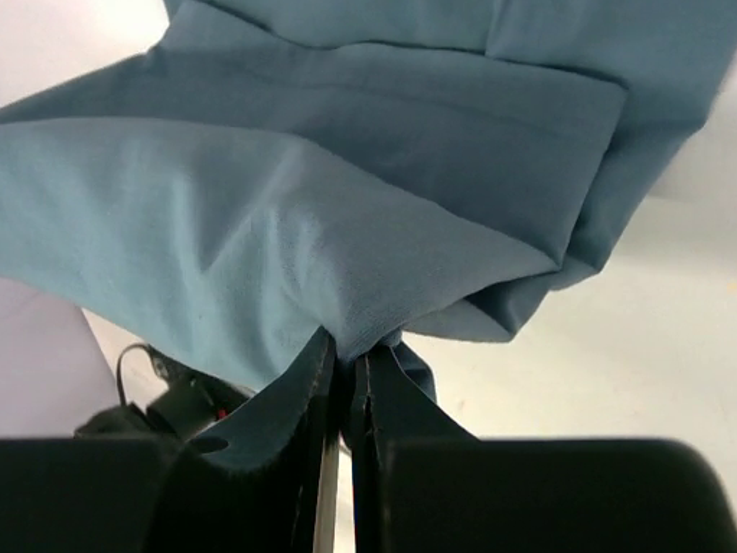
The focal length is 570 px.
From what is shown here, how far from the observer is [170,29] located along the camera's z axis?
303 mm

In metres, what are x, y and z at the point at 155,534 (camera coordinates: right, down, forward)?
(-0.011, 0.014, 0.031)

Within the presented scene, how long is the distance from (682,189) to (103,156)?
0.701 feet

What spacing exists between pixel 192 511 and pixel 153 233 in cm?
16.4

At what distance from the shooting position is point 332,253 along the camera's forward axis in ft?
0.436

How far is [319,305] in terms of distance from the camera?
0.132 m

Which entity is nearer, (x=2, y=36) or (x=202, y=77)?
(x=202, y=77)

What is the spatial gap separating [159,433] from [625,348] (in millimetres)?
502

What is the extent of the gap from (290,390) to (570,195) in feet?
0.464

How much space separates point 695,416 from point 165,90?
30.1cm

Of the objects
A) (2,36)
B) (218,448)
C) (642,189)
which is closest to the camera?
(218,448)

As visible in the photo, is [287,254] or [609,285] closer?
[287,254]

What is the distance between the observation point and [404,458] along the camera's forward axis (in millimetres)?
33

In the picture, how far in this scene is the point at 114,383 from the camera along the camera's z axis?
0.929m

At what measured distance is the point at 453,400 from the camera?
1.254 ft

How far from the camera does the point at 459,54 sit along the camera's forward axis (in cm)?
23.0

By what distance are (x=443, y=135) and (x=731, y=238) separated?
117mm

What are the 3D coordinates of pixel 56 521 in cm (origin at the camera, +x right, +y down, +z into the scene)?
(-1.7, 1.3, 3.1)

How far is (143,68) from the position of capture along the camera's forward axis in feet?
0.944

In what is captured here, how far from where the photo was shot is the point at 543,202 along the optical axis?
20.0cm

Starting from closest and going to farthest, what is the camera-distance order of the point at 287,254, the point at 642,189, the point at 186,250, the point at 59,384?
the point at 287,254, the point at 186,250, the point at 642,189, the point at 59,384

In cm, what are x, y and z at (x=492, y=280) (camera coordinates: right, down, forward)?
(3.3, 0.1, 15.4)

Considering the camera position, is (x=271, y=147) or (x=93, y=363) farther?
(x=93, y=363)
